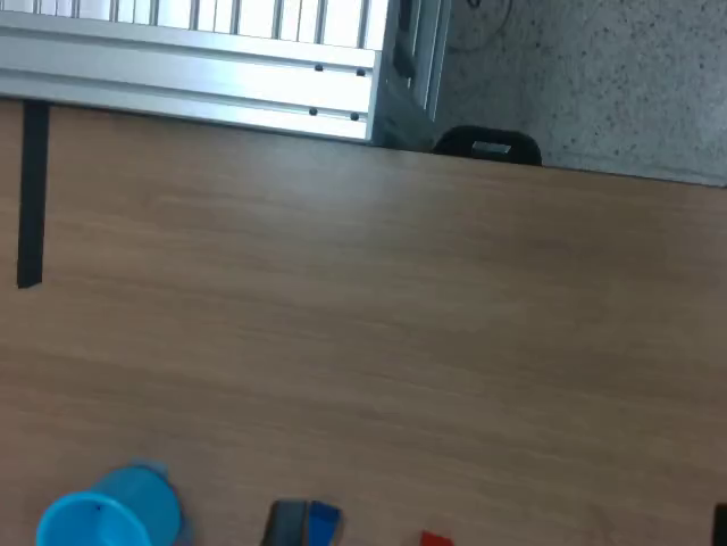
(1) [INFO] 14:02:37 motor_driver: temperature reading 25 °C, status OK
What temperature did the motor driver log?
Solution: The motor driver logged a temperature of 25 °C.
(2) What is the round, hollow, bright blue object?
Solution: A cup
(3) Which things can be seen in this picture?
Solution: Blue cup, tabletop, metal frame, black strip, small blue, red and dark objects
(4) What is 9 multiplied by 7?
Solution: 63
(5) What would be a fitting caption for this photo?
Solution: A wooden-looking tabletop with a few colourful items along its near edge, seen from above.
(6) In terms of distance to the camera, which is greater: the point seen at x=613, y=80 or pixel x=82, y=73? Tell me briefly.
Solution: The point seen at x=613, y=80 is deeper.
